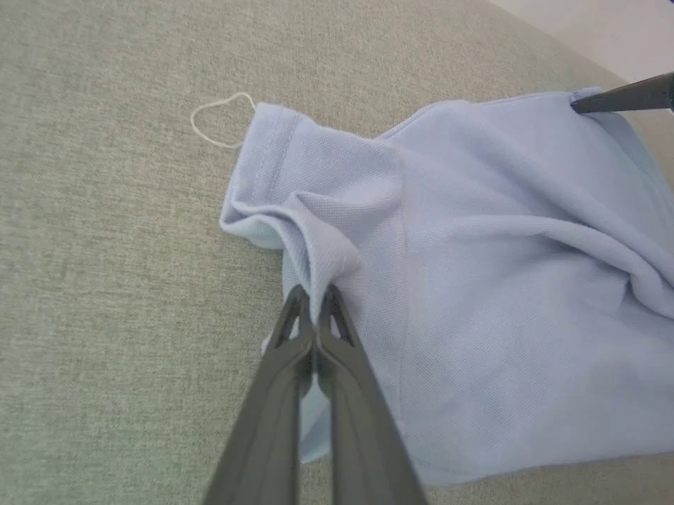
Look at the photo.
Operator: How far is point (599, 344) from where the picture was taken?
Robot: Roughly 7 inches.
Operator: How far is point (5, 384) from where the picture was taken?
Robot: Roughly 4 inches.
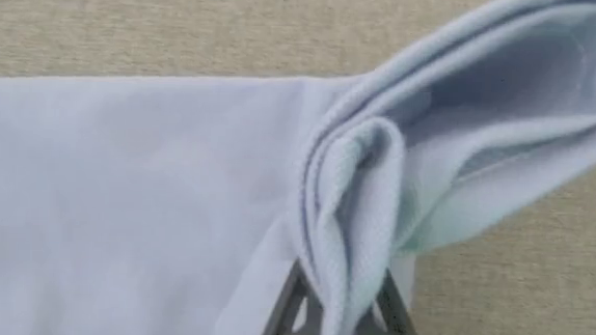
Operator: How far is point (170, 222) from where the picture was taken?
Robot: Roughly 7 inches.
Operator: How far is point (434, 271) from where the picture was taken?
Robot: Roughly 7 inches.
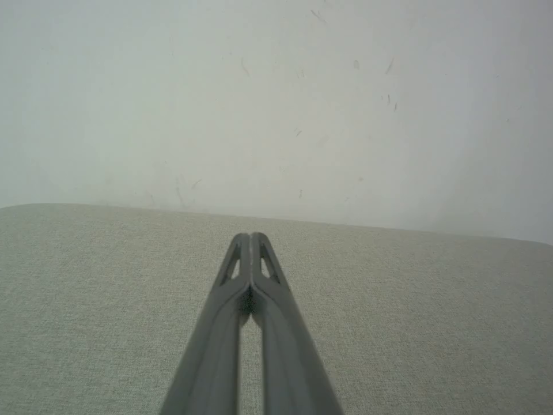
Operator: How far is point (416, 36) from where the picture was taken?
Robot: Roughly 20 inches.
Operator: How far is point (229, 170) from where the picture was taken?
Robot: Roughly 23 inches.
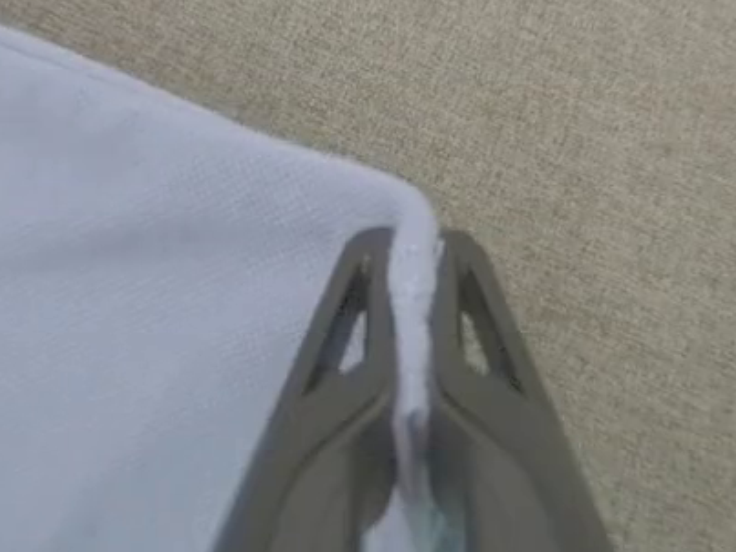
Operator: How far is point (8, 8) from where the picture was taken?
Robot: Roughly 7 inches.
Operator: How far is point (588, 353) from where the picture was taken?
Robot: Roughly 8 inches.
